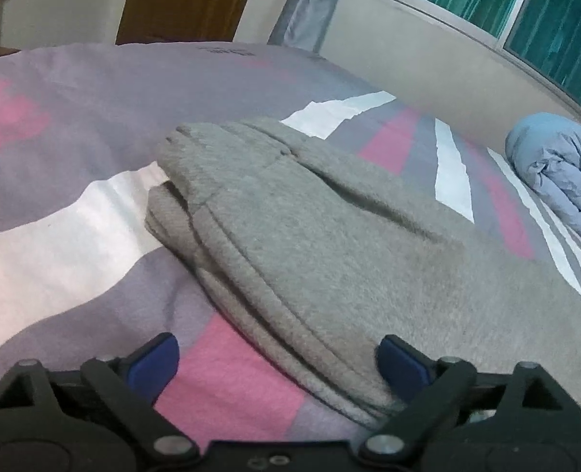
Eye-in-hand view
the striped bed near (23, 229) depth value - 130 mm
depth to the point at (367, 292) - 156 mm
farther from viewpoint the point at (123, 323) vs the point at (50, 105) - the point at (50, 105)
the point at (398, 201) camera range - 212 mm
